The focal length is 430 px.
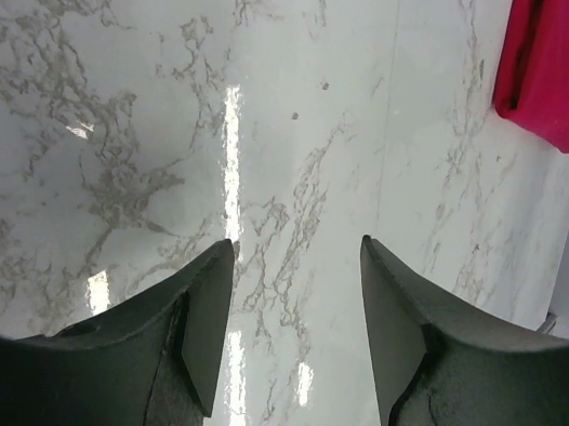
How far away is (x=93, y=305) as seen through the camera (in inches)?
5.80

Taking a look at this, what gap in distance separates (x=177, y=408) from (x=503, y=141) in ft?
1.176

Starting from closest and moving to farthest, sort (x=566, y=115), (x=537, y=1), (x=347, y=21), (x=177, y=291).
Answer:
(x=177, y=291) < (x=347, y=21) < (x=537, y=1) < (x=566, y=115)

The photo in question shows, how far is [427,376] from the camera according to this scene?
0.242ft

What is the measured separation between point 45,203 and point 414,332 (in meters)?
0.110

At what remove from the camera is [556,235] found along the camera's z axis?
58.3 centimetres

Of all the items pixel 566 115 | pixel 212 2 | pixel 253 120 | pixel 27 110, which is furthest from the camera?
pixel 566 115

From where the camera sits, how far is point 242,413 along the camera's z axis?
0.714ft

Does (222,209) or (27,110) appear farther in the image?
(222,209)

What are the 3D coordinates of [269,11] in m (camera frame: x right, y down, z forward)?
(-0.006, -0.078, 0.162)

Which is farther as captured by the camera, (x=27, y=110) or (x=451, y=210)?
(x=451, y=210)

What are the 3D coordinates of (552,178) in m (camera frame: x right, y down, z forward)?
(0.321, -0.041, 0.492)

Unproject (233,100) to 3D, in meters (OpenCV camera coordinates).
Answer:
(-0.020, -0.043, 0.162)

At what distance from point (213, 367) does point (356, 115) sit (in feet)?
0.472

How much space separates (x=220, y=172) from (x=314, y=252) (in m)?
0.077

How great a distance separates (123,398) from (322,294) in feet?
0.596

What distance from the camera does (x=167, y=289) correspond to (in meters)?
0.099

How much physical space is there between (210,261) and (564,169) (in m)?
0.554

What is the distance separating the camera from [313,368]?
24.9 cm

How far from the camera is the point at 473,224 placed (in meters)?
0.359

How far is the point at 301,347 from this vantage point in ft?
0.775

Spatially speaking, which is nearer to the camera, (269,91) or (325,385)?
(269,91)

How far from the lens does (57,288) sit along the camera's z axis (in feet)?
0.452
